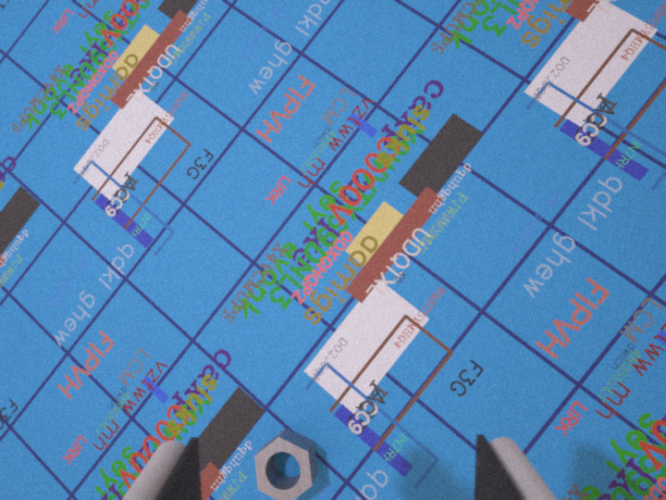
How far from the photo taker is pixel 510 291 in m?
0.192

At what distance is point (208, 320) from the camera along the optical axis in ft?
0.698

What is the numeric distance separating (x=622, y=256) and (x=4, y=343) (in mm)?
325

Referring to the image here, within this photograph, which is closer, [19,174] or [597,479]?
[597,479]

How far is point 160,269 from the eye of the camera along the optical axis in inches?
8.66

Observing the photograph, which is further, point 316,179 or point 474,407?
point 316,179

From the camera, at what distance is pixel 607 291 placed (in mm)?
185

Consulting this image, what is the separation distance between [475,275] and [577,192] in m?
0.061

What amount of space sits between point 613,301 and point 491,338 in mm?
56

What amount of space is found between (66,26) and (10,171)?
0.308ft

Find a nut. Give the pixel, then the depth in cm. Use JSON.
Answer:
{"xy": [281, 481], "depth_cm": 19.2}

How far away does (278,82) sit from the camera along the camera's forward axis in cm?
22.1

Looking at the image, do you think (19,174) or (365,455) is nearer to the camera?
(365,455)

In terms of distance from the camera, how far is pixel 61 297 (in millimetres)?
227

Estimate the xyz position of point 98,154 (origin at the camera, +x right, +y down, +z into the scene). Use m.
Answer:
(-0.135, -0.055, 0.233)

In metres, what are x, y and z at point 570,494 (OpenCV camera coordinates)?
(0.105, 0.108, 0.179)

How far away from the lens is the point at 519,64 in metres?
0.202

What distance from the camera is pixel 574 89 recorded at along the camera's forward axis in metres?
0.197
